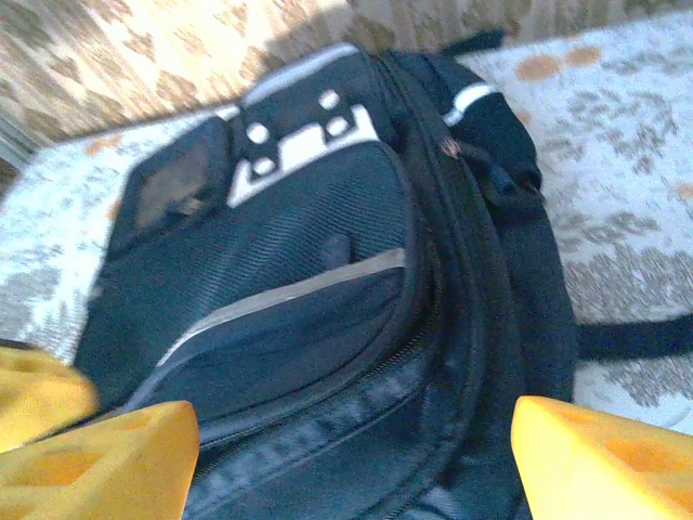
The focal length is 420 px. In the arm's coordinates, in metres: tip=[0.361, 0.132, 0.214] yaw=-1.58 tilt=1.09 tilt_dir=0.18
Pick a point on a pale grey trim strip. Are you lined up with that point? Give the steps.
Pale grey trim strip: at (393, 259)
Where the gripper would land if lowered vertically: (469, 504)
Error right in the image ≈ 0.002 m
Error up in the image ≈ 0.074 m
Image right, in the arm's axes = (cos(yaw), sin(yaw)) = (cos(-1.58), sin(-1.58)) = (-0.009, -1.000)
Image up, in the arm's axes = (-sin(yaw), cos(yaw)) = (1.000, -0.009)
Move = error right × image right + error up × image up = 0.002 × (-0.009, -1.000) + 0.074 × (1.000, -0.009) = (0.074, -0.003) m
Goal = tip + move = (0.361, 0.132) + (0.074, -0.003) = (0.435, 0.129) m
Distance to move = √(0.074² + (-0.003)²) = 0.074 m
Lined up (within 0.02 m)? 0.074 ≥ 0.02, so no
